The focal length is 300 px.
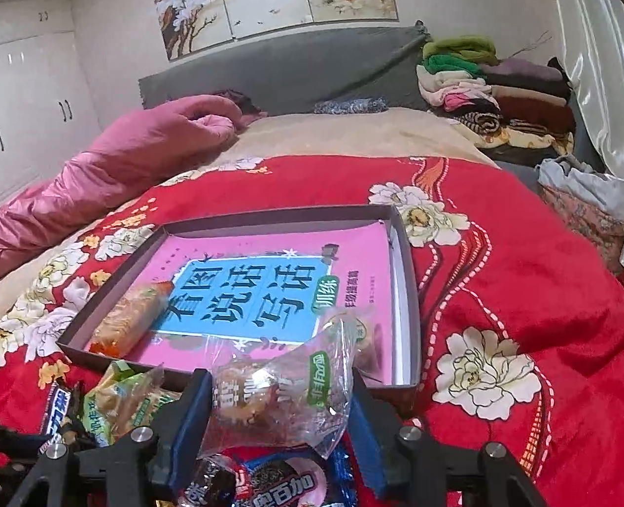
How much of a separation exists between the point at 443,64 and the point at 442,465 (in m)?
1.836

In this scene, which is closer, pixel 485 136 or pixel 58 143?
pixel 485 136

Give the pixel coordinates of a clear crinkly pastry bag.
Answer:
(280, 395)

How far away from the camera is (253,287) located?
0.906ft

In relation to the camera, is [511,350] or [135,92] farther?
[135,92]

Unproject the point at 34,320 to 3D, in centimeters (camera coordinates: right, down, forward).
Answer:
(-39.9, 8.1, 29.2)

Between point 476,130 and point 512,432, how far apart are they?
1.523 m

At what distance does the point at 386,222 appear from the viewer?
0.324 metres

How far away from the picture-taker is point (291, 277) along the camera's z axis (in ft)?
0.924

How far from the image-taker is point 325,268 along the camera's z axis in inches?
11.34

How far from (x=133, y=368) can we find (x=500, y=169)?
2.236ft

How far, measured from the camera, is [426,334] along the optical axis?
7.90 inches

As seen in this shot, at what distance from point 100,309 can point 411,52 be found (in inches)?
83.61

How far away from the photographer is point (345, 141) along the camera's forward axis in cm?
85.3

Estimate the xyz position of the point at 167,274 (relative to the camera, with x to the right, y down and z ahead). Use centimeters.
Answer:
(-16.7, 2.1, 32.3)

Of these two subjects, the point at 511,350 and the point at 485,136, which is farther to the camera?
the point at 485,136

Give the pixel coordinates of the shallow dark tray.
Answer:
(407, 298)

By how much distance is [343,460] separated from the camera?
0.412 ft

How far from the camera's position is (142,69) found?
1.988m
